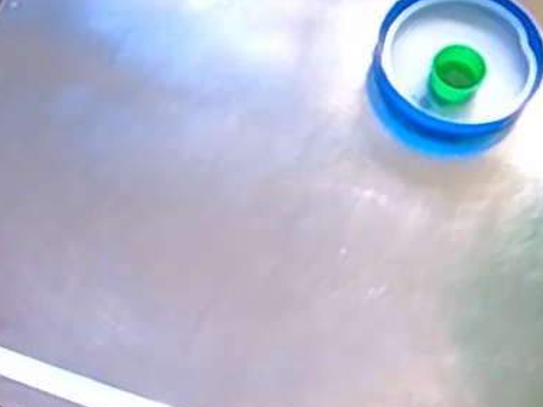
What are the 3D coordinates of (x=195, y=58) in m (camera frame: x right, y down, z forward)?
(-0.058, -0.112, 0.684)

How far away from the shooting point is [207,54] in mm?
686

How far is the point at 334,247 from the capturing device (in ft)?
2.070

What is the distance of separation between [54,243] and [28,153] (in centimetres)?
7.1

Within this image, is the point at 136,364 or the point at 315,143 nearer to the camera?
the point at 136,364

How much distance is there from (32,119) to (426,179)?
291mm

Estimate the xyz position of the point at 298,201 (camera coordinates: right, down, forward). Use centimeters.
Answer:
(1.9, -0.2, 64.4)

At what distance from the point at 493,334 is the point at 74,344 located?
0.283 metres

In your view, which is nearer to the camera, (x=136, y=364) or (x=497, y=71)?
(x=136, y=364)

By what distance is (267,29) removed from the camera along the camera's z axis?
27.61 inches

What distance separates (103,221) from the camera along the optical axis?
2.066ft

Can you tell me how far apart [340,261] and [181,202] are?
0.121 meters

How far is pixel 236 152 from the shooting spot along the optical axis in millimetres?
657

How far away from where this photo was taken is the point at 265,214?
2.100ft

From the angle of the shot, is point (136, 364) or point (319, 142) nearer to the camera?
point (136, 364)

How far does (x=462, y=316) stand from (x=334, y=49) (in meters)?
0.227

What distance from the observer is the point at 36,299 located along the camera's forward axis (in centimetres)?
61.1

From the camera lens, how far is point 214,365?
59.4cm

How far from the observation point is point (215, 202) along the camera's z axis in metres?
0.643

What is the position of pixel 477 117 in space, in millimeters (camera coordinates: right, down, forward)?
(151, -63, 664)

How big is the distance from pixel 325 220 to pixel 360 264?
41 mm
